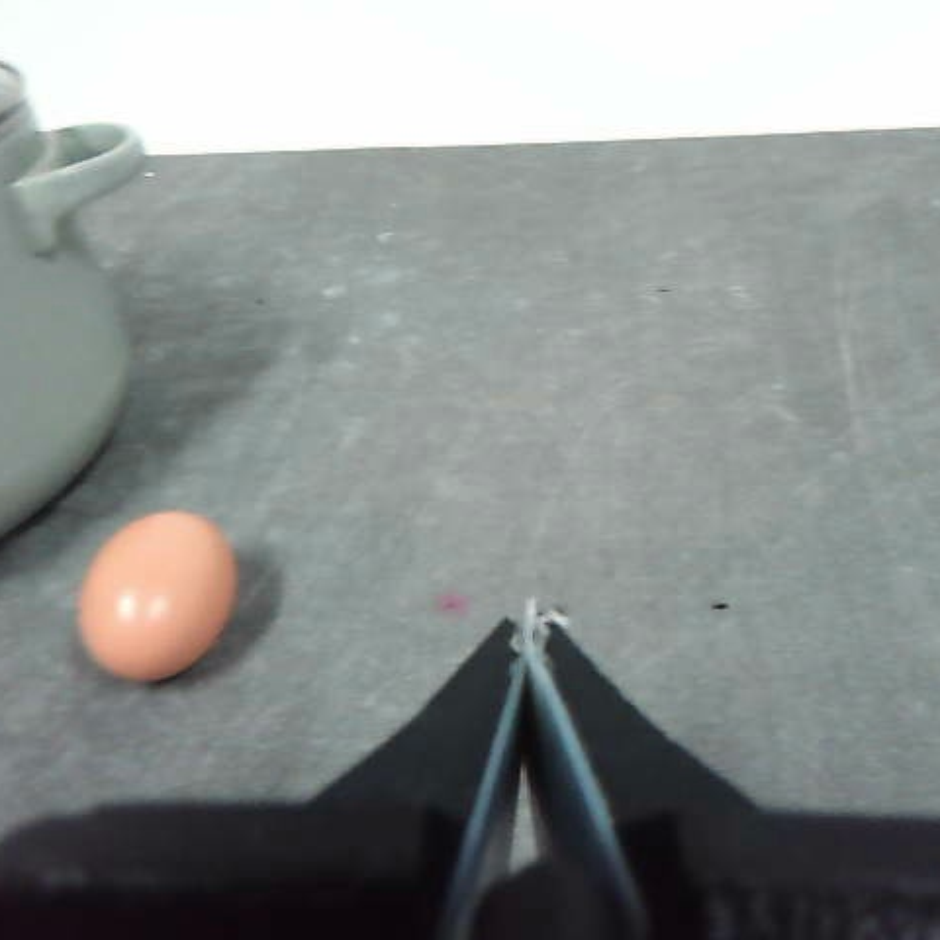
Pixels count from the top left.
Q: Would a 200mm advance of the TCP along its approach vector fall short of the egg? Answer yes or no.
A: no
Q: In the wrist camera image, what side-to-side and up-down translation aligns the tool tip with the pot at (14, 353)?
A: left: 173mm and up: 1mm
Q: Approach-axis distance from fingertips to the pot, please.
A: 174mm
Q: How far do I need to slide sideways to line up with the egg?
A: left: 109mm
